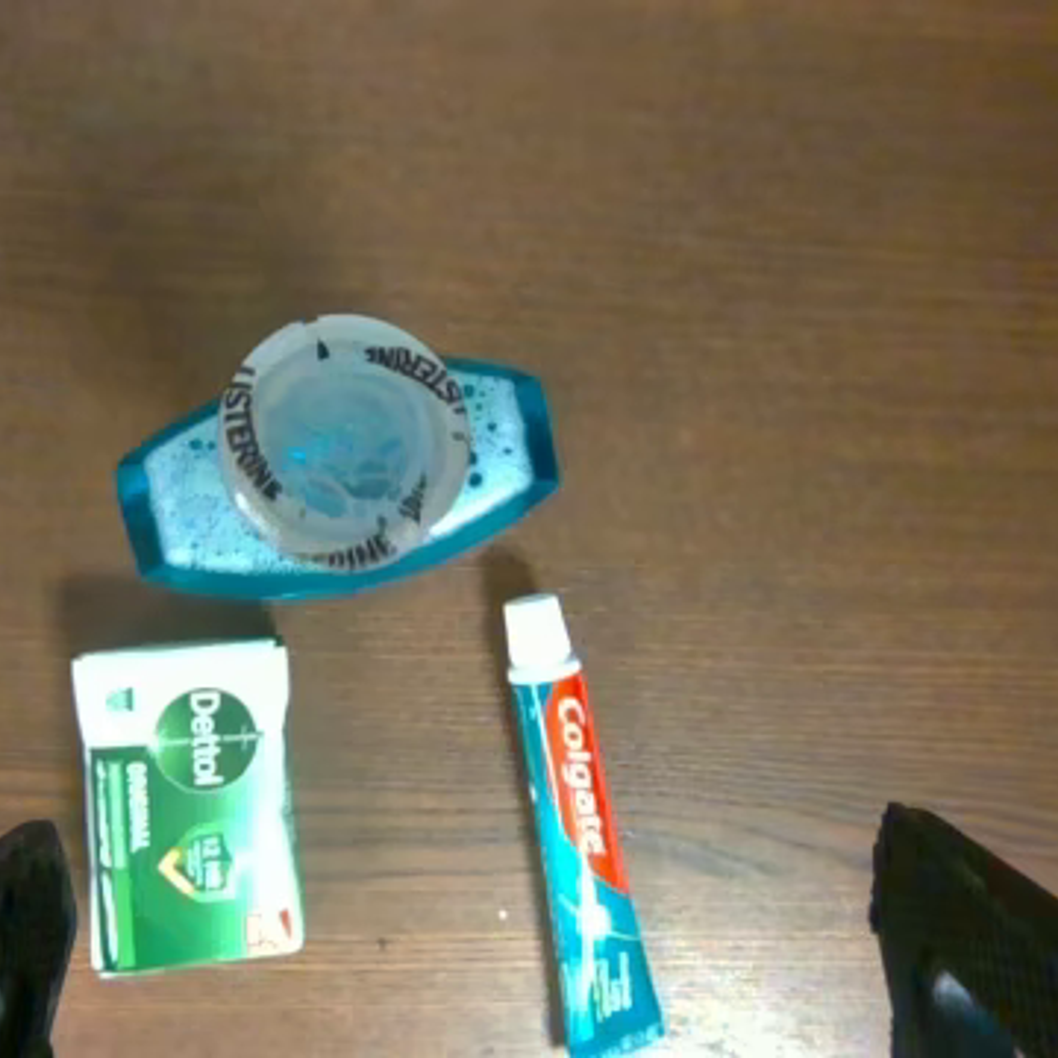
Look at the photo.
**What's the actual width across the small green packet? Use mm.**
roughly 53 mm

**How far from the camera would you say the toothpaste tube is? Use mm.**
roughly 280 mm

**What is the length of the small green packet at its widest or tallest, whichever is longer? Use mm.**
roughly 86 mm

